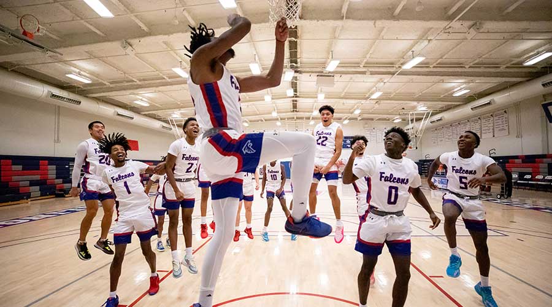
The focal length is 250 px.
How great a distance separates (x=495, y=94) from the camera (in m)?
14.2

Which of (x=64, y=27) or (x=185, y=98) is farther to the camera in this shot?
(x=185, y=98)

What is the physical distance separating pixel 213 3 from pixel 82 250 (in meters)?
7.31

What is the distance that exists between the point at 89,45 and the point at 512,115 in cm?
2245

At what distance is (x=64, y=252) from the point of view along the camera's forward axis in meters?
4.85

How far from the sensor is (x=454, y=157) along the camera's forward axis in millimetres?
3773

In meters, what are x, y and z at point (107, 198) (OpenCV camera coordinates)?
(-3.22, 0.85, 4.69)

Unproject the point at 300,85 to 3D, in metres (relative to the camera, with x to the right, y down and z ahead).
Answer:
(1.53, -4.33, 15.52)

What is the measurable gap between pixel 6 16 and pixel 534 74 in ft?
73.5

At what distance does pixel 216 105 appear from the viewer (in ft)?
5.93

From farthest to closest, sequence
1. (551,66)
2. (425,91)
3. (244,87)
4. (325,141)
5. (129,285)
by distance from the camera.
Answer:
(425,91), (551,66), (325,141), (129,285), (244,87)

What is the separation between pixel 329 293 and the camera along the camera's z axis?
3078 mm

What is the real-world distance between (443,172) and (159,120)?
24523 mm

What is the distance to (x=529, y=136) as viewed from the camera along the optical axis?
1427cm

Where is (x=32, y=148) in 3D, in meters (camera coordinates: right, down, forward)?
(-12.61, -0.24, 12.68)

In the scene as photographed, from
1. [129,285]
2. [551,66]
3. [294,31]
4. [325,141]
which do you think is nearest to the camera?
[129,285]

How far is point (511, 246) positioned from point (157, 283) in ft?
21.2

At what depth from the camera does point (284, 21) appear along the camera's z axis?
2076 millimetres

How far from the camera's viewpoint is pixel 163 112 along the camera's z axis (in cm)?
1916

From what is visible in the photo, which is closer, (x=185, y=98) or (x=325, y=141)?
(x=325, y=141)

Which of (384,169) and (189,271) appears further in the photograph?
(189,271)

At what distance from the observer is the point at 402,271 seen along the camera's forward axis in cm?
230

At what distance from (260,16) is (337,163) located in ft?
19.9
